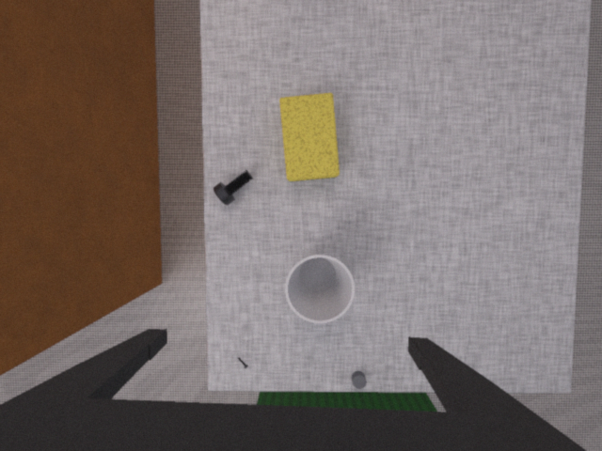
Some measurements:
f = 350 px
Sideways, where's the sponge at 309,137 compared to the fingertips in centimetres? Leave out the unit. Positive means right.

0.8

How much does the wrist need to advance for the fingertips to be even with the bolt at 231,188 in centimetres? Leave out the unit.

31.4

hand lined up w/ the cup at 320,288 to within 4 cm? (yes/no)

No

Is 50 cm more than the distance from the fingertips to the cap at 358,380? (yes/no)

Yes

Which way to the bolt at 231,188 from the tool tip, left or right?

left

